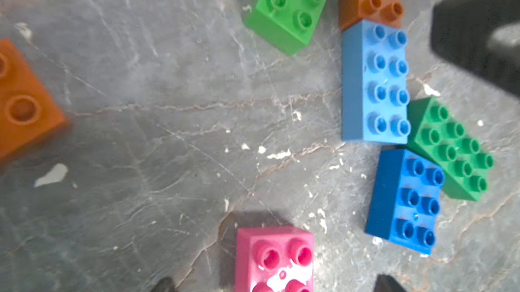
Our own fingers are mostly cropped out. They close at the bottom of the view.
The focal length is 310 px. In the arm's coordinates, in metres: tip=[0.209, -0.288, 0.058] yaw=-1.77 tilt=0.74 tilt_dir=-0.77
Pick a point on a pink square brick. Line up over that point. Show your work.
Pink square brick: at (275, 251)
Going straight down, the gripper lands at: (221, 242)
Gap right in the picture ≈ 0.016 m
Gap up in the picture ≈ -0.001 m
Picture right, in the arm's axes = (cos(yaw), sin(yaw)) = (cos(-1.77), sin(-1.77)) = (-0.198, -0.980)
Picture up, in the arm's axes = (-sin(yaw), cos(yaw)) = (0.980, -0.198)
Move = gap right × picture right + gap up × picture up = 0.016 × (-0.198, -0.980) + (-0.001) × (0.980, -0.198) = (-0.004, -0.015) m
New position = tip + move = (0.209, -0.288) + (-0.004, -0.015) = (0.205, -0.303) m
Length of the move = √((-0.004)² + (-0.015)²) = 0.016 m
Lined up already (within 0.02 m)? 0.016 < 0.02, so yes
